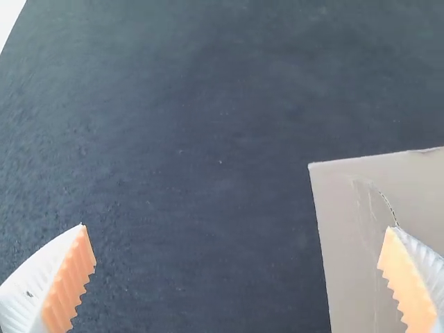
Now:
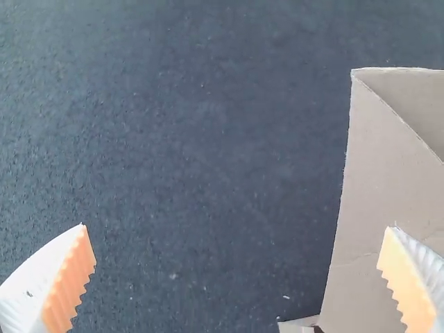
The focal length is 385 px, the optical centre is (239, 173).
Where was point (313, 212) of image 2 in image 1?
hidden
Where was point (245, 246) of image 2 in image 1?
[265, 313]
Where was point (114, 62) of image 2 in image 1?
[134, 139]
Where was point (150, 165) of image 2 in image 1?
[174, 241]
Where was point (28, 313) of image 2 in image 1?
on the gripper
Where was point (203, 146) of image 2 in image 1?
[223, 223]
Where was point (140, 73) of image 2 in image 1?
[160, 151]
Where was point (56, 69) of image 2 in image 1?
[77, 144]
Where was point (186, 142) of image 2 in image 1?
[207, 219]
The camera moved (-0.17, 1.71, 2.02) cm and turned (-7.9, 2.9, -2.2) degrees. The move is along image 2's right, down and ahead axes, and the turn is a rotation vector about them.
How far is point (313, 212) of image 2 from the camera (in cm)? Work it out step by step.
Match in image 1: hidden, so can't triangulate
Estimated depth ≈ 28.2 cm
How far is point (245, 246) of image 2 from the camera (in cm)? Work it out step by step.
Match in image 1: (265, 313)
Lens distortion: too large to triangulate
Estimated depth ≈ 26.9 cm
